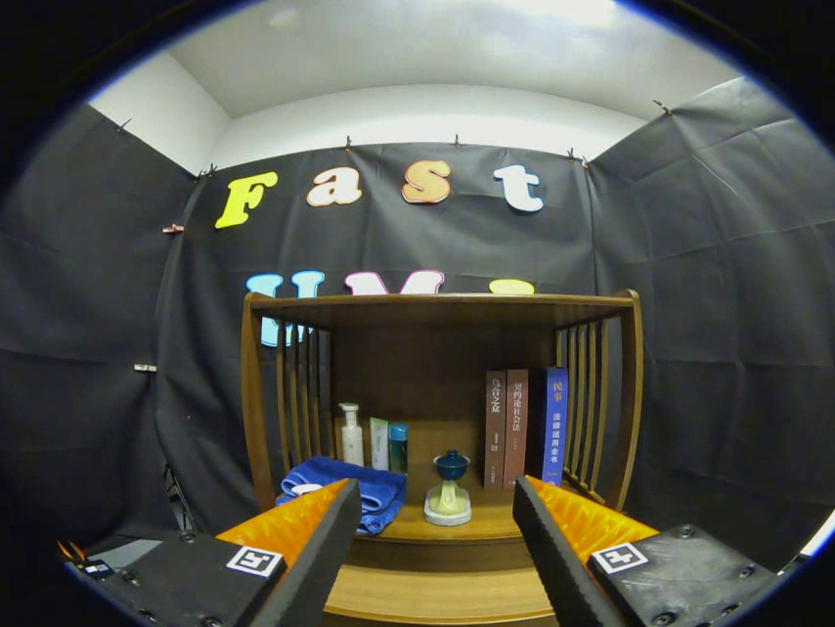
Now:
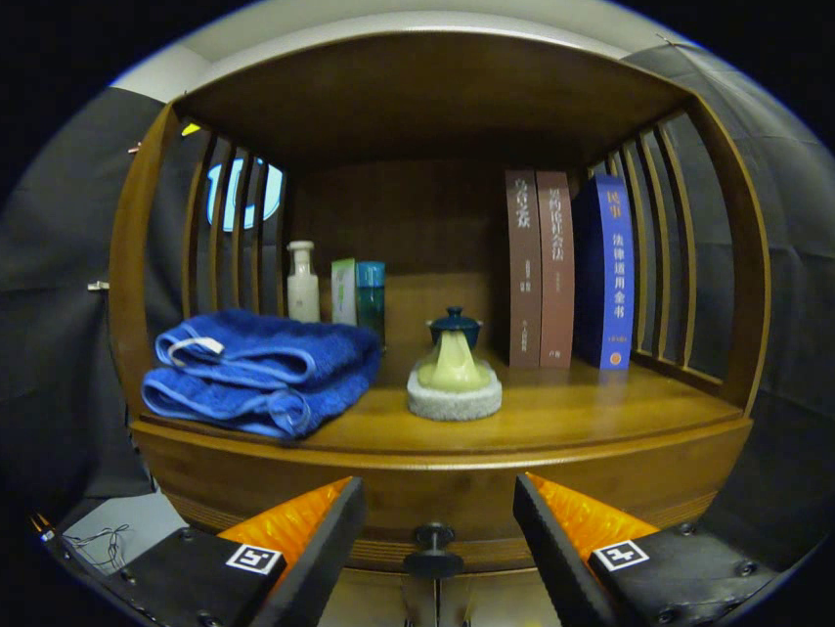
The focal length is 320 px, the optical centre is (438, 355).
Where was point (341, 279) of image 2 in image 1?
[378, 431]
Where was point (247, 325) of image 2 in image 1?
[328, 468]
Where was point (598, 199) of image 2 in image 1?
[547, 388]
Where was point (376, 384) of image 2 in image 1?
[406, 503]
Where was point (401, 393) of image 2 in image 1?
[420, 510]
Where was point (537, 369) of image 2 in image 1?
[500, 491]
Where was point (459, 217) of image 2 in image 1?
[457, 379]
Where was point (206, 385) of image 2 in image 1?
hidden
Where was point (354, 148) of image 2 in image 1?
[383, 326]
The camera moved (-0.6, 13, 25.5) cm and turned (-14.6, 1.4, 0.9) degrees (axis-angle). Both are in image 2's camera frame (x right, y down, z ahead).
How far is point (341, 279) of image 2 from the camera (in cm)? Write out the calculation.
Match in image 1: (378, 431)
Lens distortion: too large to triangulate
Estimated depth ≈ 40.5 cm
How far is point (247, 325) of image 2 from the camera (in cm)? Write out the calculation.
Match in image 1: (328, 468)
Lens distortion: too large to triangulate
Estimated depth ≈ 27.5 cm
